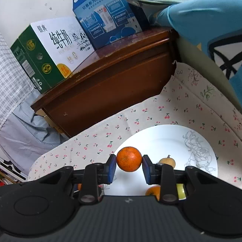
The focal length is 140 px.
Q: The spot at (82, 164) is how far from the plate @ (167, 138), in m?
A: 0.215 meters.
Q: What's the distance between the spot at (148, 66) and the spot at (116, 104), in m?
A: 0.149 meters.
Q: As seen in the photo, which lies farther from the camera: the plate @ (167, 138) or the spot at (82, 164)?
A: The spot at (82, 164).
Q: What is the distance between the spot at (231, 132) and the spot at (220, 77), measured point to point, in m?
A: 0.091 meters.
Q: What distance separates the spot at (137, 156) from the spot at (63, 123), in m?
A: 0.394 meters.
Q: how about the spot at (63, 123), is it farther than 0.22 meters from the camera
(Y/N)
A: Y.
